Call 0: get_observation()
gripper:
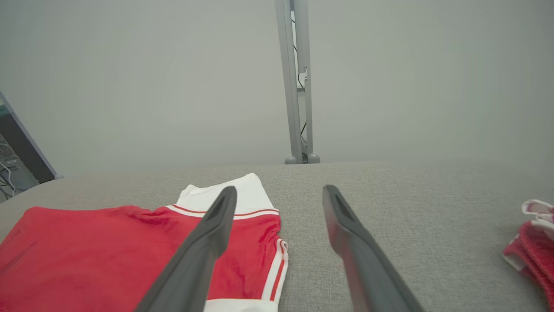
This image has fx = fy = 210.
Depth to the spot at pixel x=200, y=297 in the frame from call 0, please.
6.5 centimetres

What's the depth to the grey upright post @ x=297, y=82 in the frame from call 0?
60.0 centimetres

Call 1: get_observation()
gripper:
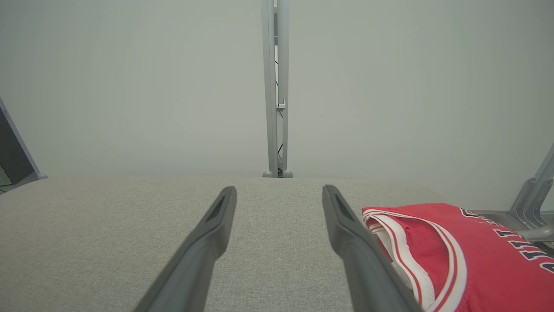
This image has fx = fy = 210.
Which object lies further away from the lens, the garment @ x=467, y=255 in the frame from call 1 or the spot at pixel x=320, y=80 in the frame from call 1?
The spot at pixel x=320, y=80 in the frame from call 1

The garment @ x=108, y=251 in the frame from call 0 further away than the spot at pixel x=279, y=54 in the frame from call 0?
No

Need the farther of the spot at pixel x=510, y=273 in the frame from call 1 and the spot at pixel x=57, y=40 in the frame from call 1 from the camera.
The spot at pixel x=57, y=40 in the frame from call 1

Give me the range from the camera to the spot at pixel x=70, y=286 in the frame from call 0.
21.1 centimetres

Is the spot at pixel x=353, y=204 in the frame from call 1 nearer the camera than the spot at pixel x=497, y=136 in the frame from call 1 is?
Yes

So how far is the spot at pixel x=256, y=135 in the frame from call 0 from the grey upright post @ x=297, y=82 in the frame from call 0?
20.0 centimetres

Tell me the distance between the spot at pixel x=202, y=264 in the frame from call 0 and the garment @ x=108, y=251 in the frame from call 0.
26.1 centimetres

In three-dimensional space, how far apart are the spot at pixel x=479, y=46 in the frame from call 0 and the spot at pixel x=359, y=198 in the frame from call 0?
54.8 centimetres

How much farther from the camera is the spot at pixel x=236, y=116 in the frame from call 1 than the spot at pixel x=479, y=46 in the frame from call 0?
23.8 centimetres

